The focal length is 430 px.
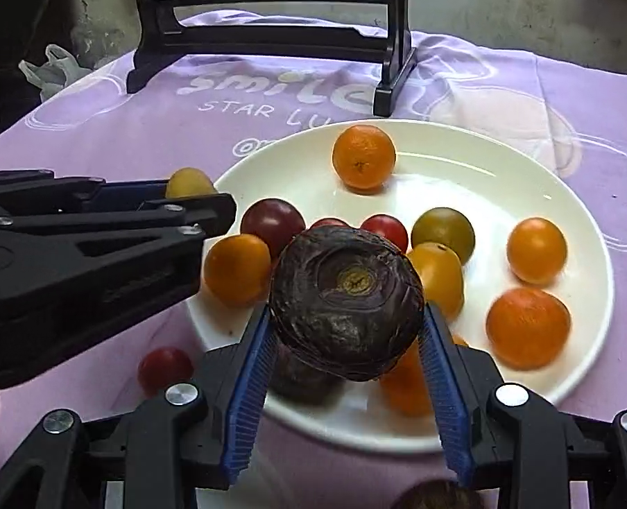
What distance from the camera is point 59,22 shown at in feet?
4.073

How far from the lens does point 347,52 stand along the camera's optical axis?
17.46 inches

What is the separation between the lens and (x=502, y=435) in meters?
0.071

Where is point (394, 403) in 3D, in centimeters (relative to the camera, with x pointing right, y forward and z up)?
(3.5, 18.2, -6.8)

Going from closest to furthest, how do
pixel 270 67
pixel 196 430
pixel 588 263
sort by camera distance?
1. pixel 196 430
2. pixel 588 263
3. pixel 270 67

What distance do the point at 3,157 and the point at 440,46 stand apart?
22.50 inches

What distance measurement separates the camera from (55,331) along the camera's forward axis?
7.4 cm

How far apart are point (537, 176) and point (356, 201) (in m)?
0.134

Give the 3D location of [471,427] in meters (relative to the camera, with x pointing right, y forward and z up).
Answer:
(0.029, 0.073, -0.034)

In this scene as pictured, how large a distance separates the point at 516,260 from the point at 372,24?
0.978 metres

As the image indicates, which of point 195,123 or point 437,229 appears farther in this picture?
point 195,123

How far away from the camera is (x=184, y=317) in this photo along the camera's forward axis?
24.8 cm

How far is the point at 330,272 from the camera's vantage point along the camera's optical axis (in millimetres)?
115

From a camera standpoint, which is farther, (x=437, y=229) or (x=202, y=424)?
(x=437, y=229)

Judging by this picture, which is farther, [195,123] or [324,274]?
[195,123]

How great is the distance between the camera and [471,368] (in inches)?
3.53

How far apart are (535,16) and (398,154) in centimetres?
83.2

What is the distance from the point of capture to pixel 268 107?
41.0 centimetres

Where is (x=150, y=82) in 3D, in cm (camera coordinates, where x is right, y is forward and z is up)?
(-22.5, 51.6, 22.6)

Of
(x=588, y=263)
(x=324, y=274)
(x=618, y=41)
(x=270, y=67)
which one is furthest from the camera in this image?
(x=618, y=41)

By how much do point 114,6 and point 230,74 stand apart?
1147mm

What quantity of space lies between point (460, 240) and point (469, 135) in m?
0.121

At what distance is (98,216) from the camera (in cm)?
11.4
